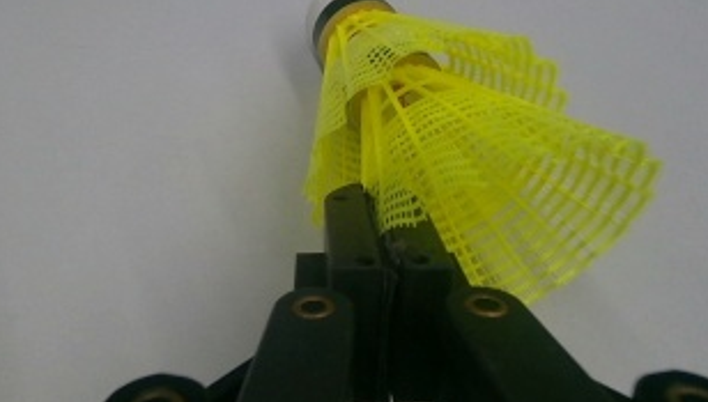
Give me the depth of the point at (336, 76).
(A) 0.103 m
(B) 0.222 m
(A)
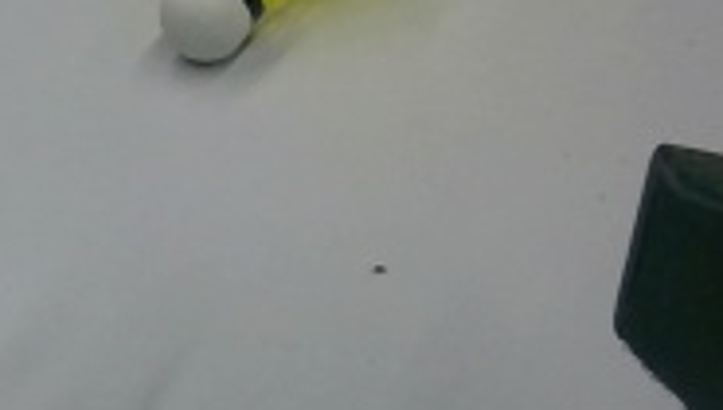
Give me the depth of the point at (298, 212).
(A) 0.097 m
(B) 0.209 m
(B)
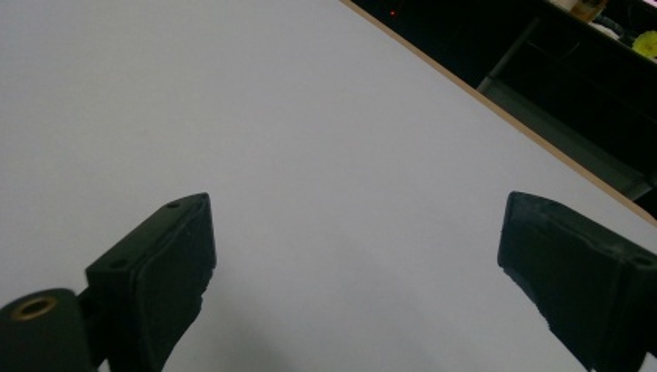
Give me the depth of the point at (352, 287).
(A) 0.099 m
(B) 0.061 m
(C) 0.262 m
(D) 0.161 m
(D)
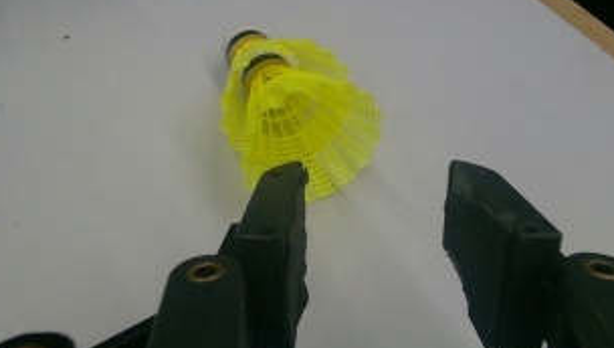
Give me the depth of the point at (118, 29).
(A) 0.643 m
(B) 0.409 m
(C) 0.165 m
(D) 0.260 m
(D)
